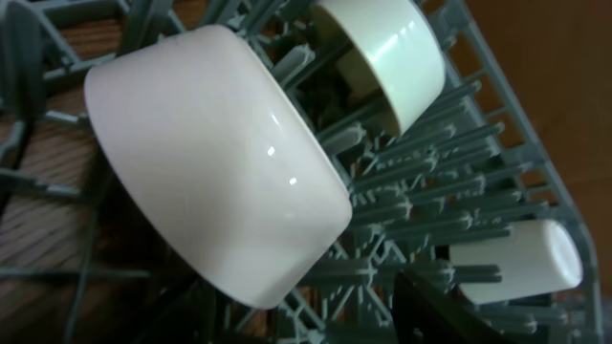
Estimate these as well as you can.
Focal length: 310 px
Give the end-effector-frame move to the small white bowl at (394, 62), all three parts. Use millimetres. Use signs: + is left and up and forward.
-55, 53, 130
how far sideways is the white cup at (226, 172) from the tool tip
Use millimetres. Use signs: + is left.
21
How far is the white cup at (226, 172) displaced vertically from the end effector's aim, in the end effector frame (millimetres)? Positive means up.
36
